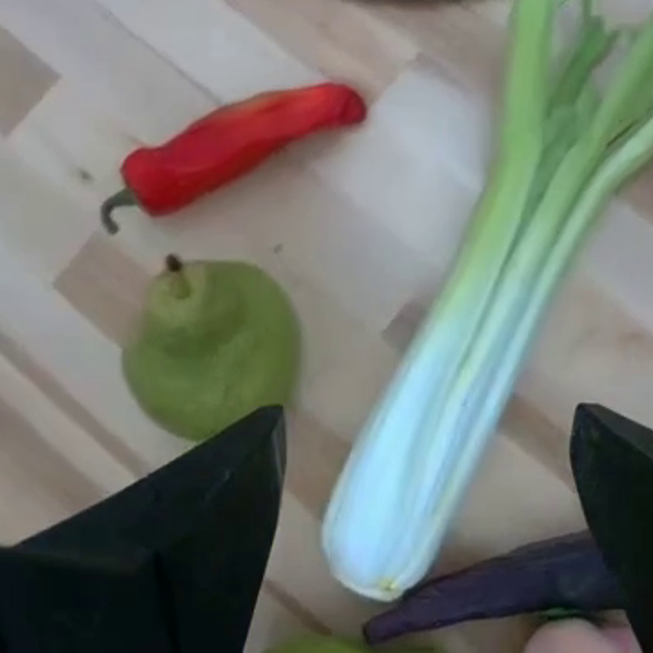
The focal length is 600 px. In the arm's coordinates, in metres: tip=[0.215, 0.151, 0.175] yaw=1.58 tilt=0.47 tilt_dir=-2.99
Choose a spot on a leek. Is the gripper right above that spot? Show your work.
Leek: at (581, 136)
Going straight down, the gripper lands at: (425, 403)
Offset right in the picture ≈ 0.072 m
Offset up in the picture ≈ 0.119 m
Picture right, in the arm's axes = (cos(yaw), sin(yaw)) = (cos(1.58), sin(1.58)) = (-0.009, 1.000)
Picture up, in the arm's axes = (-sin(yaw), cos(yaw)) = (-1.000, -0.009)
Move = offset right × picture right + offset up × picture up = 0.072 × (-0.009, 1.000) + 0.119 × (-1.000, -0.009) = (-0.120, 0.071) m
Target = tip + move = (0.215, 0.151) + (-0.120, 0.071) = (0.095, 0.222) m
Distance to move = √((-0.120)² + 0.071²) = 0.139 m
Lined up (within 0.02 m)? 0.139 ≥ 0.02, so no
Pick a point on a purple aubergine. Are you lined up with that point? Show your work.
Purple aubergine: at (554, 574)
Going straight down, the gripper lands at: (425, 403)
Offset right in the picture ≈ 0.056 m
Offset up in the picture ≈ -0.076 m
Picture right, in the arm's axes = (cos(yaw), sin(yaw)) = (cos(1.58), sin(1.58)) = (-0.009, 1.000)
Picture up, in the arm's axes = (-sin(yaw), cos(yaw)) = (-1.000, -0.009)
Move = offset right × picture right + offset up × picture up = 0.056 × (-0.009, 1.000) + (-0.076) × (-1.000, -0.009) = (0.075, 0.057) m
Target = tip + move = (0.215, 0.151) + (0.075, 0.057) = (0.290, 0.208) m
Distance to move = √(0.075² + 0.057²) = 0.094 m
Lined up (within 0.02 m)? 0.094 ≥ 0.02, so no
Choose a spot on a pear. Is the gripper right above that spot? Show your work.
Pear: at (214, 350)
Going straight down, the gripper lands at: (425, 403)
Offset right in the picture ≈ -0.081 m
Offset up in the picture ≈ 0.021 m
Picture right, in the arm's axes = (cos(yaw), sin(yaw)) = (cos(1.58), sin(1.58)) = (-0.009, 1.000)
Picture up, in the arm's axes = (-sin(yaw), cos(yaw)) = (-1.000, -0.009)
Move = offset right × picture right + offset up × picture up = -0.081 × (-0.009, 1.000) + 0.021 × (-1.000, -0.009) = (-0.020, -0.081) m
Target = tip + move = (0.215, 0.151) + (-0.020, -0.081) = (0.195, 0.070) m
Distance to move = √((-0.020)² + (-0.081)²) = 0.083 m
Lined up (within 0.02 m)? 0.083 ≥ 0.02, so no
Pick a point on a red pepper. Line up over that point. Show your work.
Red pepper: at (178, 171)
Going straight down, the gripper lands at: (425, 403)
Offset right in the picture ≈ -0.115 m
Offset up in the picture ≈ 0.108 m
Picture right, in the arm's axes = (cos(yaw), sin(yaw)) = (cos(1.58), sin(1.58)) = (-0.009, 1.000)
Picture up, in the arm's axes = (-sin(yaw), cos(yaw)) = (-1.000, -0.009)
Move = offset right × picture right + offset up × picture up = -0.115 × (-0.009, 1.000) + 0.108 × (-1.000, -0.009) = (-0.107, -0.116) m
Target = tip + move = (0.215, 0.151) + (-0.107, -0.116) = (0.108, 0.035) m
Distance to move = √((-0.107)² + (-0.116)²) = 0.158 m
Lined up to begin with (within 0.02 m)? 0.158 ≥ 0.02, so no
